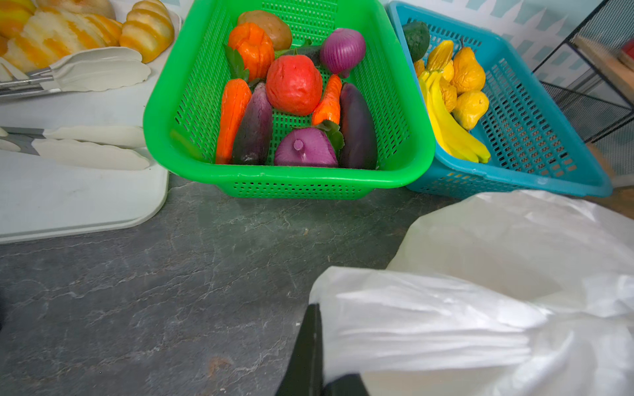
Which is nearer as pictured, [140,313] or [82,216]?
[140,313]

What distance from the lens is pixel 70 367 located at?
0.564ft

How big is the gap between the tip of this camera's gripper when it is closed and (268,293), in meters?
0.150

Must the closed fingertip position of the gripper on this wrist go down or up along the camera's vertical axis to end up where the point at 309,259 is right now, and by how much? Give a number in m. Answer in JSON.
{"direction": "down", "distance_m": 0.022}

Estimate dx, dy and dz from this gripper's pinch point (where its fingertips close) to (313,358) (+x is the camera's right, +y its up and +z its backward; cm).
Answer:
(-0.2, 0.5, 3.0)

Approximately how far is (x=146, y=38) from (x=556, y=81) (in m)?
0.917

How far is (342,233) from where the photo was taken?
0.277m

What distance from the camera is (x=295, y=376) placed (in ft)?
0.197

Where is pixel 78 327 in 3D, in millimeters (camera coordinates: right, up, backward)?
(-201, -105, -183)

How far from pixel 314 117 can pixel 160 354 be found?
0.280 meters

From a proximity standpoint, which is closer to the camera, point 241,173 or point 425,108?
point 241,173

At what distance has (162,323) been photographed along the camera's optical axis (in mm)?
197

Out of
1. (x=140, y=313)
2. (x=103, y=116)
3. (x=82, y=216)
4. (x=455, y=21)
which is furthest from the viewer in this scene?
(x=455, y=21)

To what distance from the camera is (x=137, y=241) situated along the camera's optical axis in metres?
0.222

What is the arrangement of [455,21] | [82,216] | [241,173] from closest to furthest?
[241,173], [82,216], [455,21]

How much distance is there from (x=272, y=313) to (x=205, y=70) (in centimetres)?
26.6

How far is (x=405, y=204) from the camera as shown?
1.056ft

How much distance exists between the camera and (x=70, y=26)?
273 mm

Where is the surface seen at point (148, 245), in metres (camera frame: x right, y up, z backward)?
(-0.174, -0.051, -0.222)

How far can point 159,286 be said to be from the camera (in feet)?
0.685

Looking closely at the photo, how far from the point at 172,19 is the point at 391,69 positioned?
37.2 centimetres

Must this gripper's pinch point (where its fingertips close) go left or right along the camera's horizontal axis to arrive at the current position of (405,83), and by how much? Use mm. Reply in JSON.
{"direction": "right", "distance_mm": 101}

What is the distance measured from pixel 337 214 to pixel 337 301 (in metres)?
0.204

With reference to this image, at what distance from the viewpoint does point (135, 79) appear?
0.994ft

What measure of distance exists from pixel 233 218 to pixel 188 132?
0.096 meters

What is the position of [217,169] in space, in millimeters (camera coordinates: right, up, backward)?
(-80, 16, -170)

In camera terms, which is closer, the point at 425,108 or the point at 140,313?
the point at 140,313
